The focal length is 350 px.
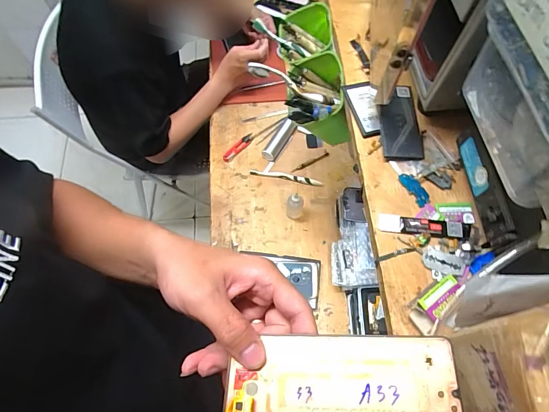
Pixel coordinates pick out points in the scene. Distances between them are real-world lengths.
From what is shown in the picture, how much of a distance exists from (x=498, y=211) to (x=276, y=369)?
0.263 meters

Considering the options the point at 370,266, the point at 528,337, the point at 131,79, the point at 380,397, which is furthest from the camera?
the point at 131,79

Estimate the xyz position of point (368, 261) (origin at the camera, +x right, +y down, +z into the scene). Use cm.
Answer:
(17.1, 10.0, 62.0)

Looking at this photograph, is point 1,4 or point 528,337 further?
point 1,4

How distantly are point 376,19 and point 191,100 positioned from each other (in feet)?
1.663

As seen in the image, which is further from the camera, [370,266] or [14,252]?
[370,266]

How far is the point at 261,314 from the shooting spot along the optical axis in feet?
0.932

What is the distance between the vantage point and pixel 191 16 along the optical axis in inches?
40.86

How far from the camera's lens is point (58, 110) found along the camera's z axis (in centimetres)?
83.0

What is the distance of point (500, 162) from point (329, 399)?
0.796ft

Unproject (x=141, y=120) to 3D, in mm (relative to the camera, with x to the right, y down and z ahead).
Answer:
(-298, -193, 806)

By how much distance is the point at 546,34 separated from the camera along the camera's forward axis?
0.192 m

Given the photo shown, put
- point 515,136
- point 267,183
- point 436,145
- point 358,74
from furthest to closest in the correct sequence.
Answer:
1. point 267,183
2. point 358,74
3. point 436,145
4. point 515,136

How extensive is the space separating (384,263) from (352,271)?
29.5 centimetres

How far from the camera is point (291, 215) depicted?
79.6cm

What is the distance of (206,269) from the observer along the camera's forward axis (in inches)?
10.34

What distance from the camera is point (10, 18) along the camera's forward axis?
1.250 metres

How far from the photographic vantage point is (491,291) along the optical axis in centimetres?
27.5

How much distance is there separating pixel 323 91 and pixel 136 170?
69.9 centimetres

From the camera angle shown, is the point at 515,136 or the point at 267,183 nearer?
the point at 515,136

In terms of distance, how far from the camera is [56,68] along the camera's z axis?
848 millimetres

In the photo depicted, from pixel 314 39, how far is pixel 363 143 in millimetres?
265

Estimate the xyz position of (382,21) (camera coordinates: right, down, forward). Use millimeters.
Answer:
(153, -260, 484)
